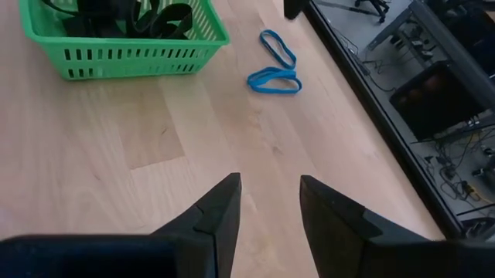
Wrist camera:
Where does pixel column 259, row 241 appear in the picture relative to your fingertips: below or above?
below
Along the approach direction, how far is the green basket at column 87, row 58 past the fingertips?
0.104 m
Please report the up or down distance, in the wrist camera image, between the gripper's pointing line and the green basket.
0.048 m up
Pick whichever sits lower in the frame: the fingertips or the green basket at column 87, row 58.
the fingertips
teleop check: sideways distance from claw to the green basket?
0.135 m to the left
